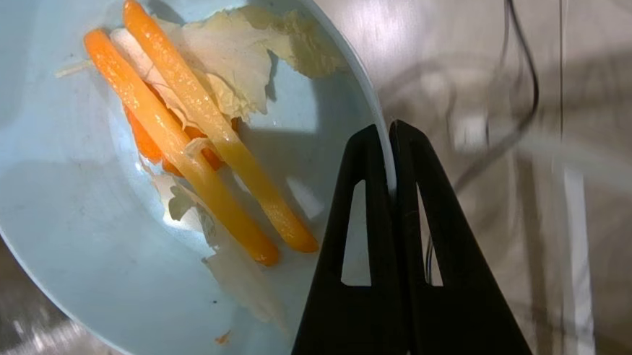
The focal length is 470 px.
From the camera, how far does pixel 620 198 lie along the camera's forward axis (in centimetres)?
66.3

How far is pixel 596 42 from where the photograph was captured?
585mm

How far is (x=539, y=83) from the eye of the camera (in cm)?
58.0

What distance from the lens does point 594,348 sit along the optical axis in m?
0.711

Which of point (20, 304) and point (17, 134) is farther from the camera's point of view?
point (20, 304)

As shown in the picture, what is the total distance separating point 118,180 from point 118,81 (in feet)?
0.135

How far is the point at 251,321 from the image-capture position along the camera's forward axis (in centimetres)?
14.8

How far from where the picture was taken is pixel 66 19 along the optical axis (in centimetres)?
12.7

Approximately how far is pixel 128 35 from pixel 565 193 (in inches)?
25.55

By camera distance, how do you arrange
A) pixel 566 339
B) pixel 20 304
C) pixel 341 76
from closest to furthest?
pixel 341 76
pixel 20 304
pixel 566 339

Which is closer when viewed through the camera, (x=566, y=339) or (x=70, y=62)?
(x=70, y=62)

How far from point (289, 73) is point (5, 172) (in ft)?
0.274

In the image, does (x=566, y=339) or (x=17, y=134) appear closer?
(x=17, y=134)

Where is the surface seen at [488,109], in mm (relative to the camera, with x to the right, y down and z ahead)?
(219, -86, 573)

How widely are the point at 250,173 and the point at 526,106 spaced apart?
1.777 ft

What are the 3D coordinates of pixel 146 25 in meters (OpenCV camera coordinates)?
(-0.045, -0.041, 0.126)

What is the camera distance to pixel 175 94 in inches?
5.23

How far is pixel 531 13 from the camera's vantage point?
554mm

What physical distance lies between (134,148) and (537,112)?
0.561 m

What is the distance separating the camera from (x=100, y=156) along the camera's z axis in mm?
158

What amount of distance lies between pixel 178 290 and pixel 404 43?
17.57 inches

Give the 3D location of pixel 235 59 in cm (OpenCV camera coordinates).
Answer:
(-2.2, -3.3, 13.1)

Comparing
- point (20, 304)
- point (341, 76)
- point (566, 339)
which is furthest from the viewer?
point (566, 339)
